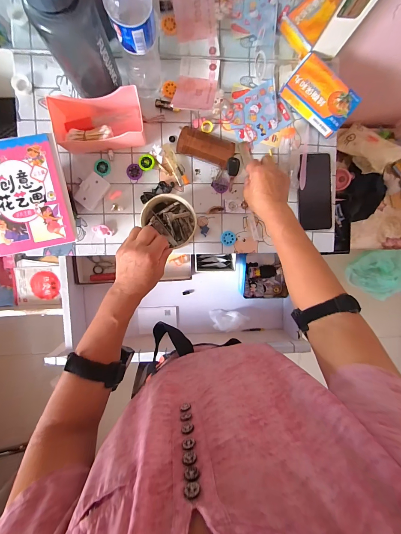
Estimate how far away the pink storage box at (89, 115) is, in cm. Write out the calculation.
Edge pixels: (52, 127), (142, 115)
True size ≈ 16.6 cm
Apparent size = √((142 − 52)² + (127 − 115)²) = 91 px
Focal length ≈ 240 px
Depth = focal length × true size ÷ apparent size = 240 × 16.6 ÷ 91 = 43.8 cm
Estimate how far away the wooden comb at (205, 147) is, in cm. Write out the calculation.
Edge pixels: (178, 136), (233, 156)
True size ≈ 11.7 cm
Apparent size = √((233 − 178)² + (156 − 136)²) = 59 px
Depth = focal length × true size ÷ apparent size = 240 × 11.7 ÷ 59 = 47.6 cm
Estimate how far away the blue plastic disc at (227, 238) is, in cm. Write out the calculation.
Edge pixels: (220, 238), (236, 238)
True size ≈ 3.3 cm
Apparent size = 236 − 220 = 16 px
Depth = focal length × true size ÷ apparent size = 240 × 3.3 ÷ 16 = 49.5 cm
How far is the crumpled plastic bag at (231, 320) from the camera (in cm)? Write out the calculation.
Edge pixels: (209, 315), (249, 319)
True size ≈ 10.5 cm
Apparent size = √((249 − 209)² + (319 − 315)²) = 40 px
Depth = focal length × true size ÷ apparent size = 240 × 10.5 ÷ 40 = 63.0 cm
